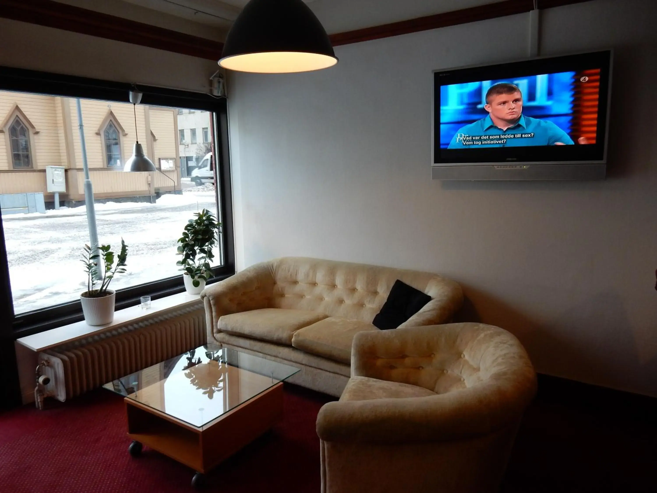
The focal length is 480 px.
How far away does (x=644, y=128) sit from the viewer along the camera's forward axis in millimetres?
2877

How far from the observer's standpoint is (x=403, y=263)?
3.88 metres

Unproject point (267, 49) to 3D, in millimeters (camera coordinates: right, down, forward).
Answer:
(-258, -834, 2020)

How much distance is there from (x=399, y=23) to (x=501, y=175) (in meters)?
1.40

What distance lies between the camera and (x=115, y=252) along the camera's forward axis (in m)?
3.97

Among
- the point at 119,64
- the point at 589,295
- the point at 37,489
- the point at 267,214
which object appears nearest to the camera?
the point at 37,489

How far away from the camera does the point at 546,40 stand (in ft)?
10.2

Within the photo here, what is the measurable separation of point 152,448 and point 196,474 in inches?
12.3

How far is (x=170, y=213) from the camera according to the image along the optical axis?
177 inches

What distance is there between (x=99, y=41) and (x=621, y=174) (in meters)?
3.77

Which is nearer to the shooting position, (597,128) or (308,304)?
(597,128)

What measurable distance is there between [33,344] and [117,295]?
834 mm

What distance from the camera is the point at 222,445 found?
2516 millimetres

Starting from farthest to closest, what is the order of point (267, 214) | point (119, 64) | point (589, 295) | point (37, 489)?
point (267, 214) → point (119, 64) → point (589, 295) → point (37, 489)

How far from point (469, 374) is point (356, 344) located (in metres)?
0.62

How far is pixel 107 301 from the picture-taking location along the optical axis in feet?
11.4

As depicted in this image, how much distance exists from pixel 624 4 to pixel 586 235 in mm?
1407

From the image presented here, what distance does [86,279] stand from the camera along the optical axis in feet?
12.4

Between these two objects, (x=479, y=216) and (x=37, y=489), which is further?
(x=479, y=216)

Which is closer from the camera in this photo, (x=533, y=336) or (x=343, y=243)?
(x=533, y=336)

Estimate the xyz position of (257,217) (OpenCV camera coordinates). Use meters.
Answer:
(-0.70, -0.29, 4.71)

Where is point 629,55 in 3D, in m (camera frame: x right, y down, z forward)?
(1.81, -1.15, 2.88)

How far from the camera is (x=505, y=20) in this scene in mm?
3221
